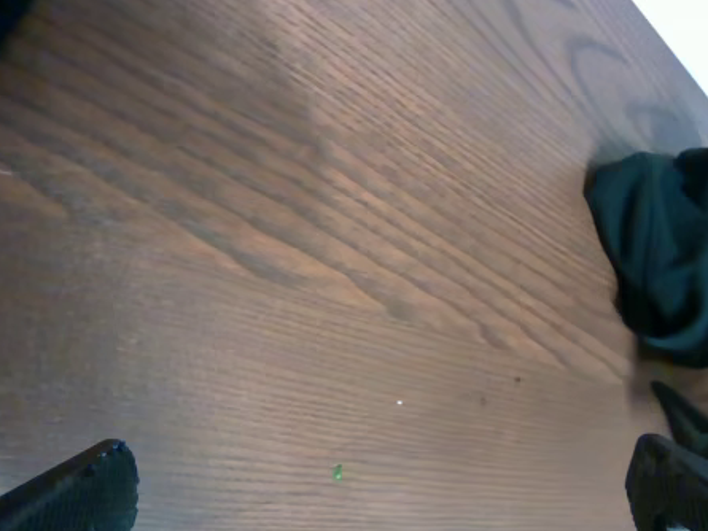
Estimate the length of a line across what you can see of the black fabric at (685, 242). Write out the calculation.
True size ≈ 21.0 cm
Opposite edges: (672, 157), (705, 366)
Size in pixels = √((705 − 672)² + (366 − 157)²) = 212 px
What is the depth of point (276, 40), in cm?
24.8
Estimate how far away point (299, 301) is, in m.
0.255
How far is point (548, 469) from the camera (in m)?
0.383
